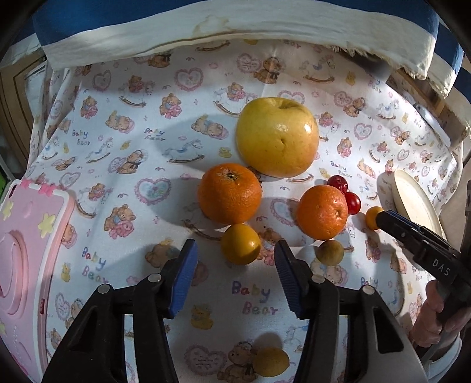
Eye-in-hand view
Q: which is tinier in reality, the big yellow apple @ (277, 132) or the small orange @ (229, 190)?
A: small orange
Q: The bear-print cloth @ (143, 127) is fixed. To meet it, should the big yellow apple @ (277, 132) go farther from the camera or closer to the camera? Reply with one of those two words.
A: farther
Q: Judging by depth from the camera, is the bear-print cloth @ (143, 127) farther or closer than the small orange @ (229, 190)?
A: farther
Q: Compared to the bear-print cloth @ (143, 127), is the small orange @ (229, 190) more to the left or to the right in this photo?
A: right
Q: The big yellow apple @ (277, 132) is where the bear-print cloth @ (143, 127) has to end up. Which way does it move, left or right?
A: right
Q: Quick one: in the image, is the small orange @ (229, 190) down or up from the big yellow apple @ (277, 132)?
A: down
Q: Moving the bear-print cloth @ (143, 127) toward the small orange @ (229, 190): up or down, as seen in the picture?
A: down
